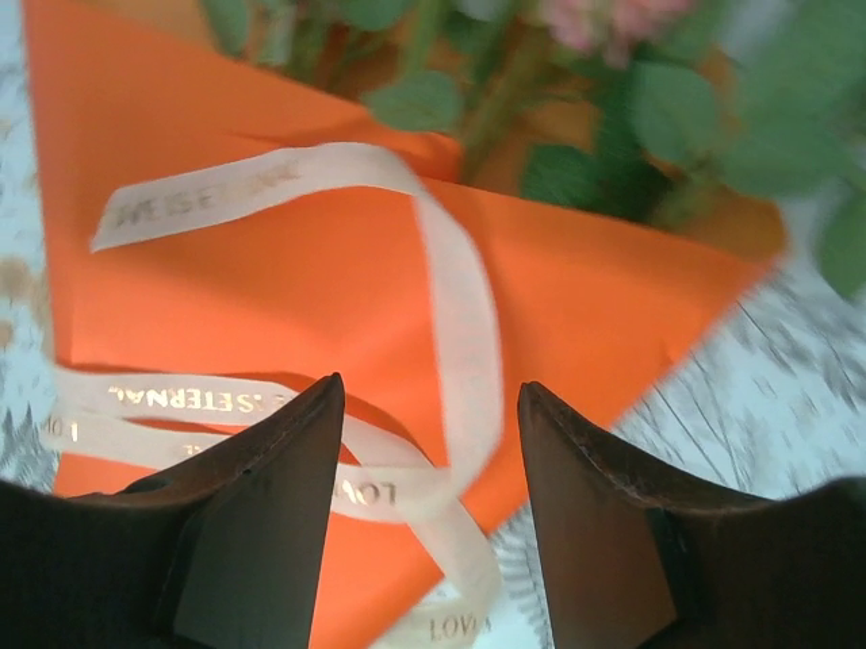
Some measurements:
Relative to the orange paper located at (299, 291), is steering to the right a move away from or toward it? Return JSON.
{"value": "away from"}
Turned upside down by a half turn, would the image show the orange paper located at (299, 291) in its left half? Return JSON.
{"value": "no"}
